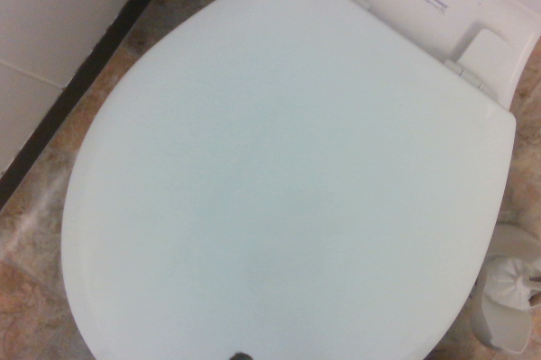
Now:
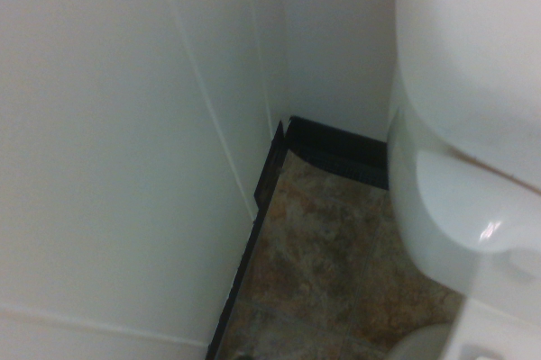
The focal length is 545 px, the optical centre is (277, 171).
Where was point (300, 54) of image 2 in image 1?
out of view
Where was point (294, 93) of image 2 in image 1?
out of view
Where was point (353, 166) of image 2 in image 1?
out of view
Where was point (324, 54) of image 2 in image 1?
out of view
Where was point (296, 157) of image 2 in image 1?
out of view
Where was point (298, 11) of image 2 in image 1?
out of view
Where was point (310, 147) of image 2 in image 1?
out of view
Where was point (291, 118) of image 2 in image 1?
out of view
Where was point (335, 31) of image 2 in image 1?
out of view
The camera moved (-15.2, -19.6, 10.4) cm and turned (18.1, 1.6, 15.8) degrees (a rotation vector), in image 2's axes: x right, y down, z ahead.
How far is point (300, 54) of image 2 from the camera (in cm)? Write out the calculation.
Same point in image 1: out of view, so can't triangulate
Depth ≈ 84.0 cm
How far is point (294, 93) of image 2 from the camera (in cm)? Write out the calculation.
Same point in image 1: out of view, so can't triangulate
Depth ≈ 96.5 cm
